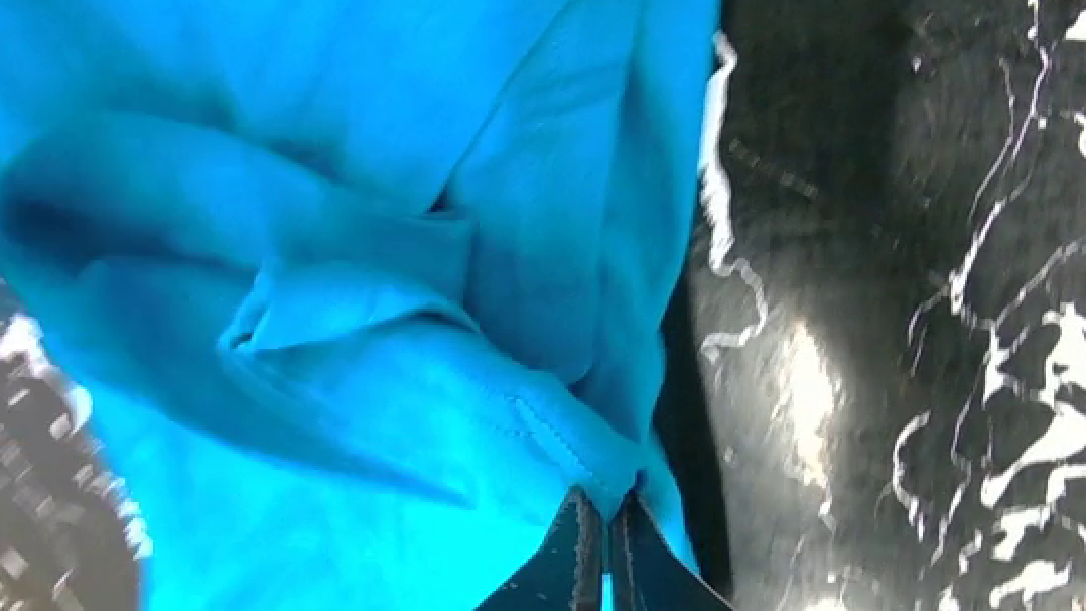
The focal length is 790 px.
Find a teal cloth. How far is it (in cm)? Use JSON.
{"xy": [337, 200], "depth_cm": 18.4}
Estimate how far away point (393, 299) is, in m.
0.175
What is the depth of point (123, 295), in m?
0.190
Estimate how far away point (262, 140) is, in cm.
19.0
